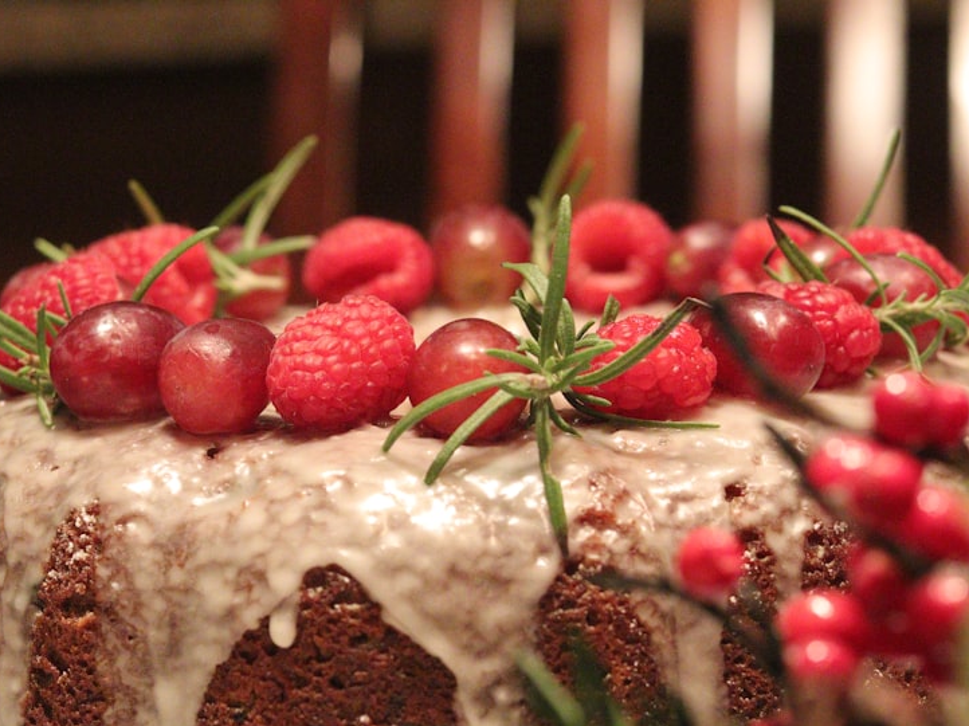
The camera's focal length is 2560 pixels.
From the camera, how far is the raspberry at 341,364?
about 15.1 inches
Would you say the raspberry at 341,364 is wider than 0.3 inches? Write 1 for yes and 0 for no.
1
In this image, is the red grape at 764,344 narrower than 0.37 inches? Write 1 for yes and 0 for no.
0
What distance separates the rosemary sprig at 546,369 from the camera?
about 14.5 inches
